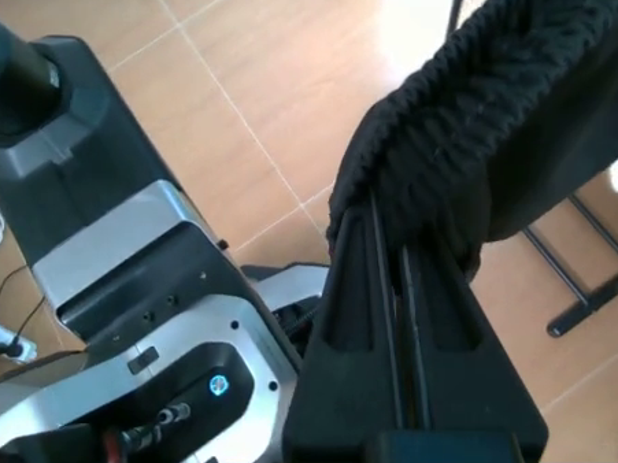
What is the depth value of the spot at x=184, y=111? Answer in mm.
1484 mm
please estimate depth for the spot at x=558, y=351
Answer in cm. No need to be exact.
111 cm
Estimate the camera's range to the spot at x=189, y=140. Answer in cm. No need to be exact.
146 cm
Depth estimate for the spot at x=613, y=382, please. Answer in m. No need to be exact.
1.07 m
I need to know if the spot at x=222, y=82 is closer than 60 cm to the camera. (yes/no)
no
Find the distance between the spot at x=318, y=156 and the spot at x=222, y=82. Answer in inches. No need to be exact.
16 in
